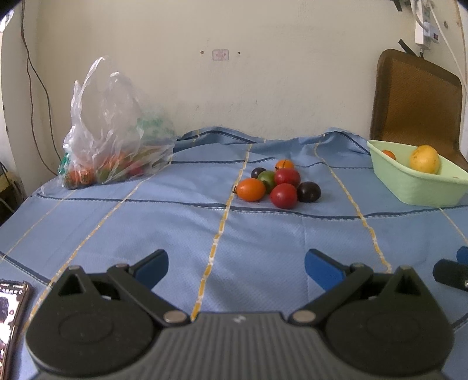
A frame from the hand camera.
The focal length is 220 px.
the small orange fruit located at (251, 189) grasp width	3.1cm
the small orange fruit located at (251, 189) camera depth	25.0cm
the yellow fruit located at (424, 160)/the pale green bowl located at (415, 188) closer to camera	the pale green bowl
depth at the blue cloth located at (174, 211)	24.5cm
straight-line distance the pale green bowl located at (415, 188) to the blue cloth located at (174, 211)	30.4cm
